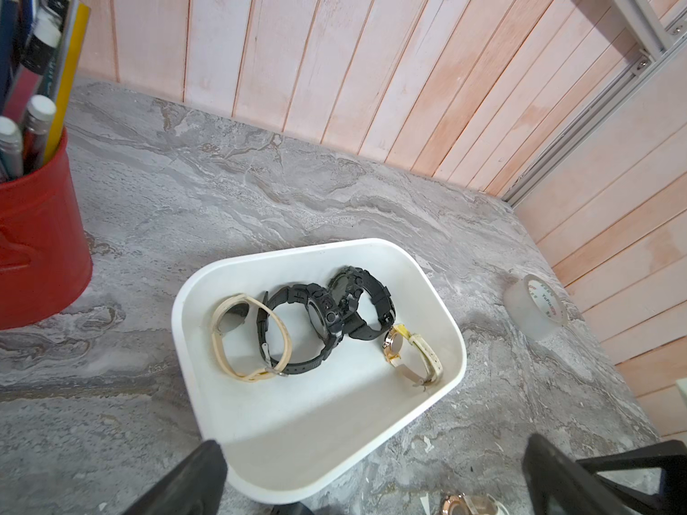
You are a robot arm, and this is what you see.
Sideways, where's the cream-strapped watch at (x=398, y=332) compared to the fingertips, in centimetres?
2.6 right

The distance from the gripper fingertips to the black-strapped watch at (x=352, y=279) is what, in centimetres?
20.9

how far ahead along the gripper direction is the cream-strapped watch at (x=398, y=332)
In centimetres, please.
20.2

